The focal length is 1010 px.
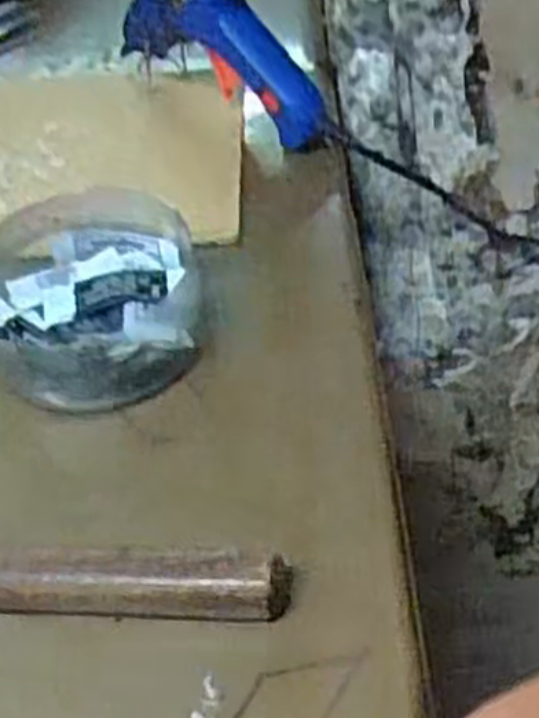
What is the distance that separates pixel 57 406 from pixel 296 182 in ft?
0.624

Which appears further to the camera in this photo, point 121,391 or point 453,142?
point 453,142

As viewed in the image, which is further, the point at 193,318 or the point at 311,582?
the point at 193,318

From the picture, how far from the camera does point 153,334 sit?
43.2cm

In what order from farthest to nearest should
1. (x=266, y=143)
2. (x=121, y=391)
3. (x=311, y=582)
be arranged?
(x=266, y=143)
(x=121, y=391)
(x=311, y=582)

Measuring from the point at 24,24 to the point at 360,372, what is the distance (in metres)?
0.359

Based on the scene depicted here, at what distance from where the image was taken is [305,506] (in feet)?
1.255

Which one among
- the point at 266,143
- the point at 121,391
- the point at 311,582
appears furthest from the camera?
the point at 266,143

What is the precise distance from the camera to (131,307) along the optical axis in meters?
0.444

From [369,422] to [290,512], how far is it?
0.055m

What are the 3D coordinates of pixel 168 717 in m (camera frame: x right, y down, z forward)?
(-0.034, 0.117, 0.320)

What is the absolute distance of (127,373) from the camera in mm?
427

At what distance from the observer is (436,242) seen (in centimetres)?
59.4

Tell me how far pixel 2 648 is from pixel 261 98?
308mm

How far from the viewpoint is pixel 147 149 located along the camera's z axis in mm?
596

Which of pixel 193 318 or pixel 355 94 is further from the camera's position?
pixel 355 94

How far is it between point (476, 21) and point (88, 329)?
22.9 centimetres

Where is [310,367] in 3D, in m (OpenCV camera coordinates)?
(0.018, 0.005, 0.442)

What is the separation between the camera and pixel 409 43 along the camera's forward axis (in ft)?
1.782

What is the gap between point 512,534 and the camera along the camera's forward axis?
0.771m

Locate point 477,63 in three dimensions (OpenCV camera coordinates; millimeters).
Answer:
(101, -138, 511)

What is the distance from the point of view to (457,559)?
31.28 inches
